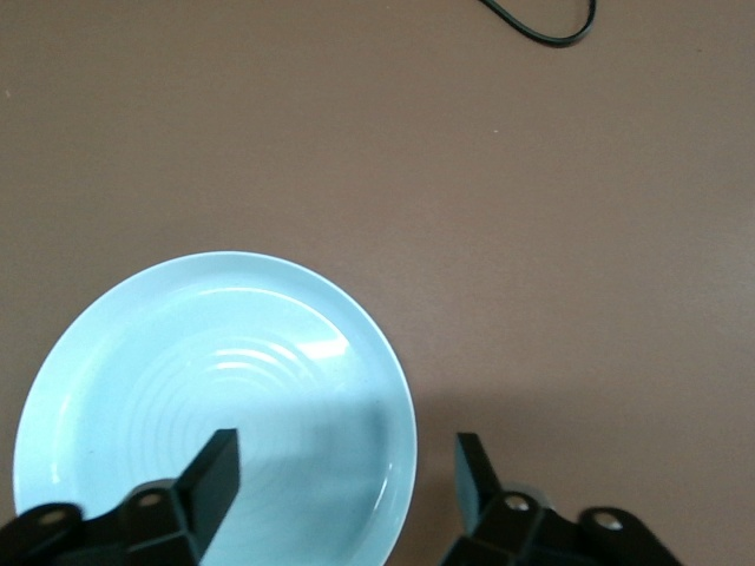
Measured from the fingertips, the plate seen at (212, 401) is 9.7 cm away.
